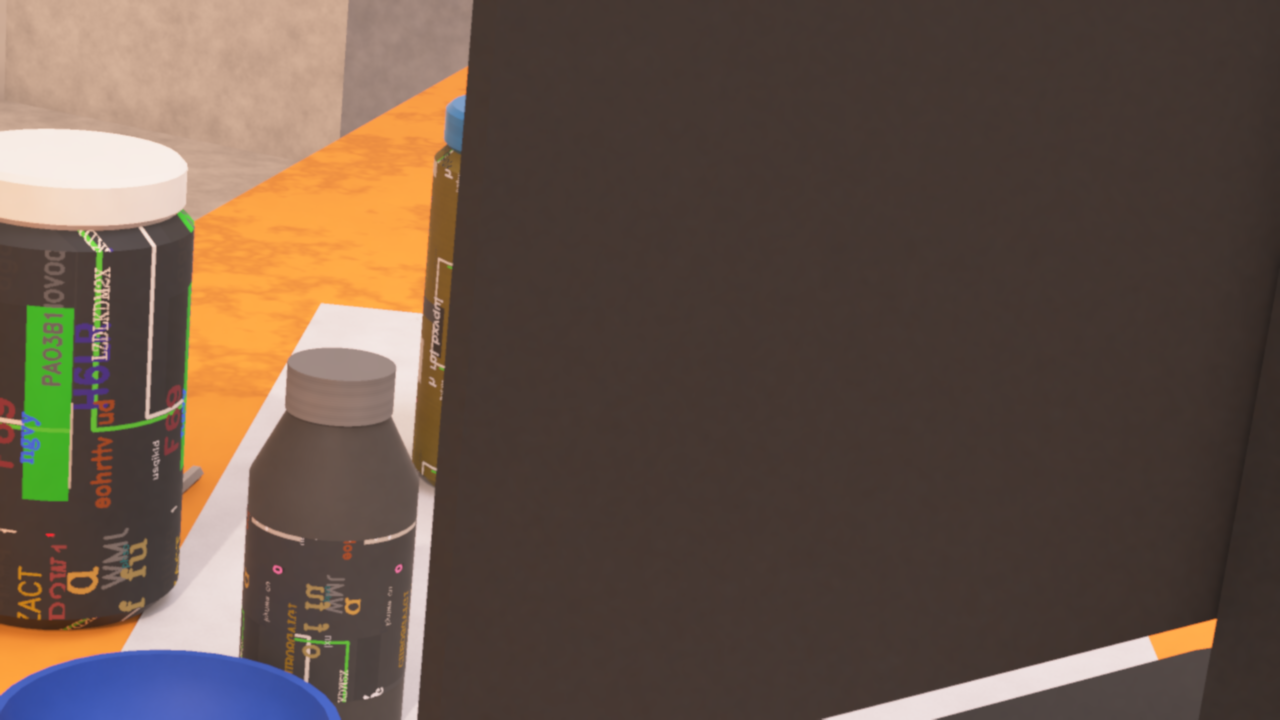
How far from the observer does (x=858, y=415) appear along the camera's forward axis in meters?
0.539

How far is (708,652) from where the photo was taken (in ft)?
1.746

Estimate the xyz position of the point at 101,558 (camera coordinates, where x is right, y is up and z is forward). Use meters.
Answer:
(-0.162, -0.060, 0.739)

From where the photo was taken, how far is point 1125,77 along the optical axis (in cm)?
56.0

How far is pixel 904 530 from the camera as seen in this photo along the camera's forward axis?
559mm

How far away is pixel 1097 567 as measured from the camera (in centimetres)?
60.7

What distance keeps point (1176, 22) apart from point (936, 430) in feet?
0.359

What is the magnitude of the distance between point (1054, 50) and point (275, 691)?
278mm

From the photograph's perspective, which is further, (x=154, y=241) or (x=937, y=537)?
(x=154, y=241)

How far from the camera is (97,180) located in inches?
27.83

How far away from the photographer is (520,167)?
18.23 inches

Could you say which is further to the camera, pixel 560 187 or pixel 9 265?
pixel 9 265

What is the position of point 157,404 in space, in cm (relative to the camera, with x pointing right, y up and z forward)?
(-14.5, -1.3, 73.8)

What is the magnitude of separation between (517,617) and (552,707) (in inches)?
0.98

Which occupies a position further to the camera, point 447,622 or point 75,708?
point 75,708

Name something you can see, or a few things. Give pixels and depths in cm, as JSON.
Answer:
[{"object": "bottle", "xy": [333, 535], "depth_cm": 66.8}]

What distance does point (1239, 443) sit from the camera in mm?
627

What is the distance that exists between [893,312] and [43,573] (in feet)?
1.033
